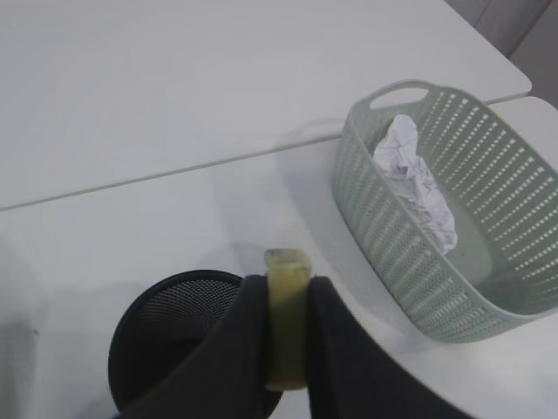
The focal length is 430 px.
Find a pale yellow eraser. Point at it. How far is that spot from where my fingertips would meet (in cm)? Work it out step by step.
Where the fingertips would meet: pixel (287, 308), depth: about 12.0 cm
Pale yellow eraser: pixel (287, 332), depth: about 11.0 cm
Ahead = object depth - fingertip depth = 11.0 - 12.0 = -1.0 cm
Right of the fingertips: about 0.0 cm
Down from the fingertips: about 0.3 cm
Distance = sqrt(ahead^2 + right^2 + down^2) = sqrt((-1.0)^2 + 0.0^2 + 0.3^2) = 1.0 cm
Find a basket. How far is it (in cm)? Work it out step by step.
Position in the image: (410, 262)
Edges: (388, 85), (522, 323)
Size in the image = sqrt((522 - 388)^2 + (323 - 85)^2) = 273 px
Physical size: about 21.1 cm
Distance = focal length * physical size / size in the image = 430 * 21.1 / 273 = 33.2 cm
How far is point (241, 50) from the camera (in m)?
0.525
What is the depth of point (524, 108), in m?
0.565
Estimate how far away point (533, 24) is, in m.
1.456
